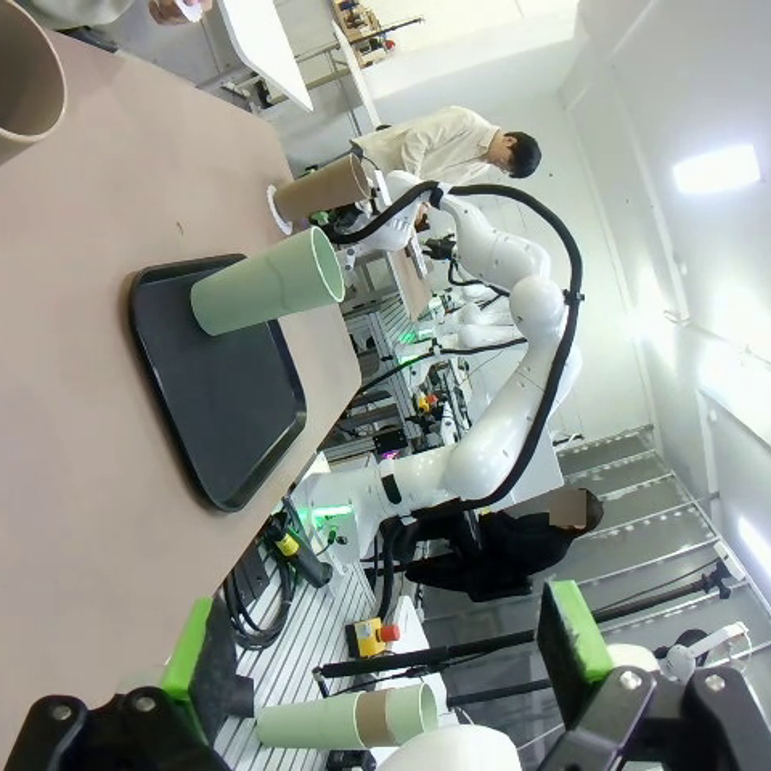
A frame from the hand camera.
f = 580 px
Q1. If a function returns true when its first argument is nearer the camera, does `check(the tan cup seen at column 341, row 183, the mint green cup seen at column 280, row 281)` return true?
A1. no

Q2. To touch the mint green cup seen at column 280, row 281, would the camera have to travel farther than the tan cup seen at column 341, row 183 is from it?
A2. no

